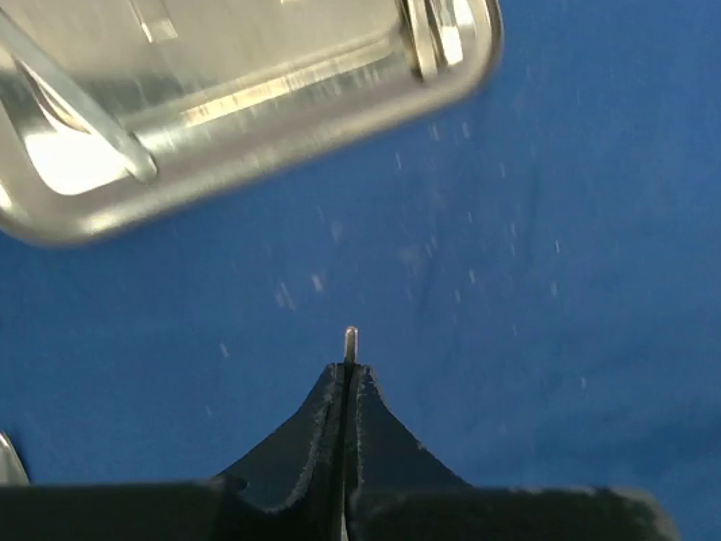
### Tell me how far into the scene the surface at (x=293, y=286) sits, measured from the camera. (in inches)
10.1 in.

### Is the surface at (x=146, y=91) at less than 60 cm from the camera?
Yes.

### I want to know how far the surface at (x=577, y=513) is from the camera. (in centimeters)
3.2 cm.

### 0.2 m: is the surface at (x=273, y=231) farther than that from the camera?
Yes.

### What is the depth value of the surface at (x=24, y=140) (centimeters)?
22.1 cm.

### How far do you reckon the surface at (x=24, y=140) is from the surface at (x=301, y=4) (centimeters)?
13.2 cm.

